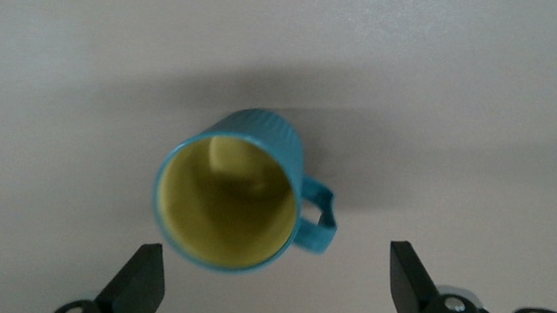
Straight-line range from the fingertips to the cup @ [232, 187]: 149mm.
